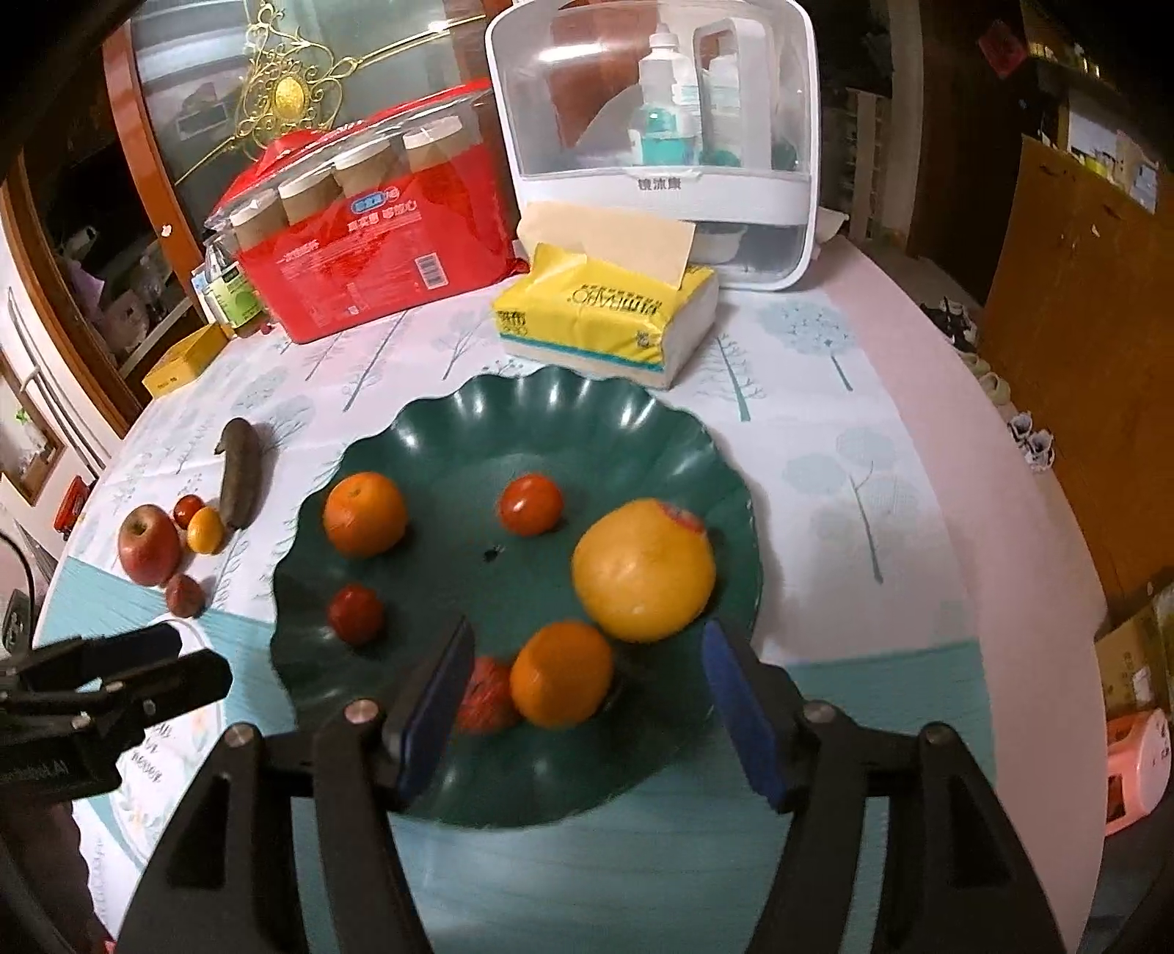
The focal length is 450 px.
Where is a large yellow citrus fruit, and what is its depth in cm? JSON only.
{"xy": [642, 568], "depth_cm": 14.8}
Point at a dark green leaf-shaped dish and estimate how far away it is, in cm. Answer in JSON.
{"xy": [609, 442], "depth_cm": 23.8}
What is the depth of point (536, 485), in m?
0.200
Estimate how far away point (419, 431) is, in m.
0.257
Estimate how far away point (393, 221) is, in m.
0.322
